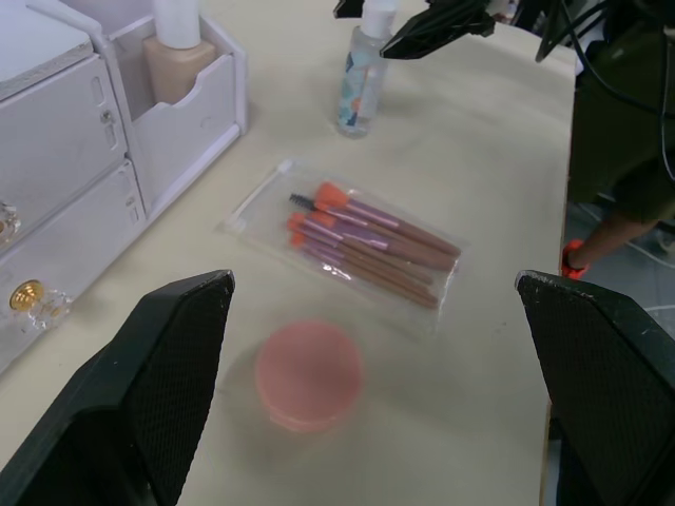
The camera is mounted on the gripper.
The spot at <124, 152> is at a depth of 20.9 centimeters.
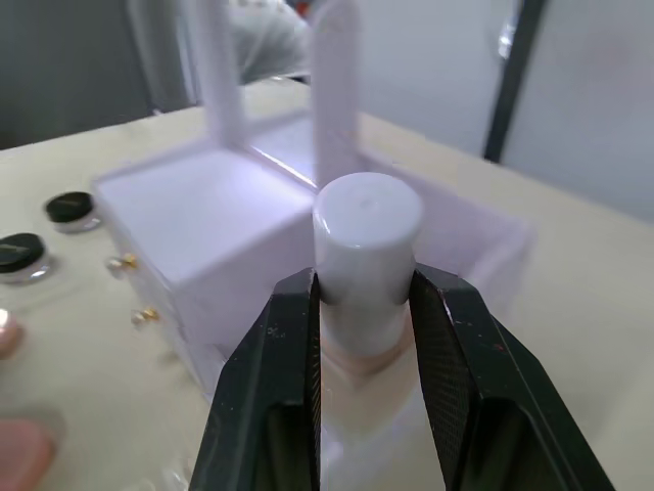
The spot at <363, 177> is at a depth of 9.6 centimeters.
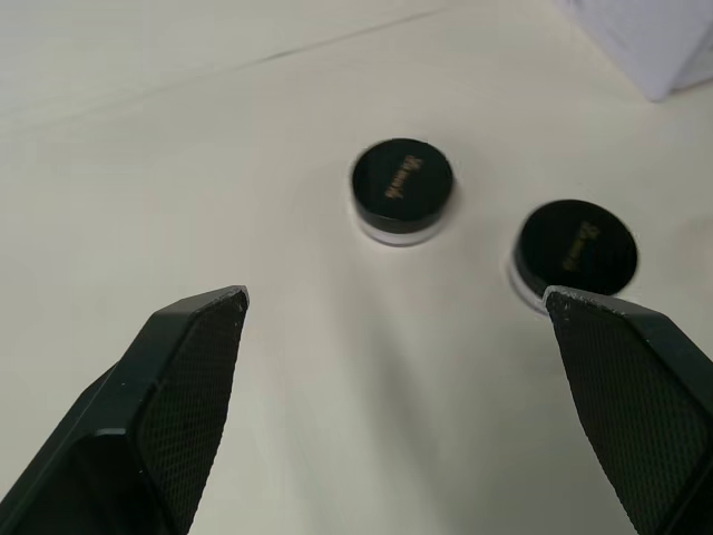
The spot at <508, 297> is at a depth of 20.6 centimeters.
